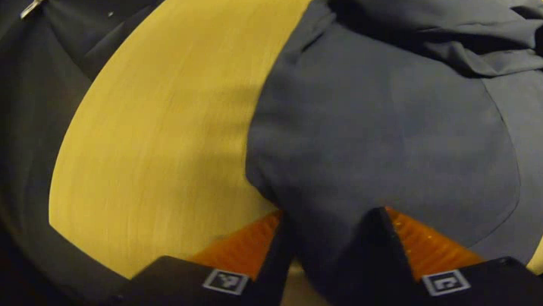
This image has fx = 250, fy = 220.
depth at the surface at (425, 187): 5 in
depth at the table at (156, 122): 9 in
depth at the surface at (342, 260): 5 in
